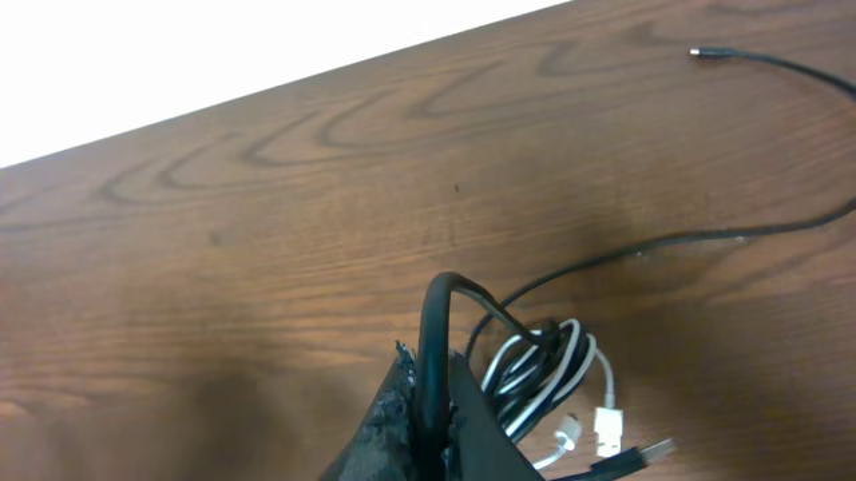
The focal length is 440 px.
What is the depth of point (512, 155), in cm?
39.1
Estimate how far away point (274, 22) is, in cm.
45.2
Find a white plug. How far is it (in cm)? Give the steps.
Position in the image: (607, 416)
Opposite edges: (608, 408), (608, 456)
Span in the image = 456 - 408 = 48 px
Physical span ~ 2.9 cm
Depth = focal length * physical span / span in the image = 440 * 2.9 / 48 = 26.6 cm
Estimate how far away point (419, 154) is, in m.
0.418
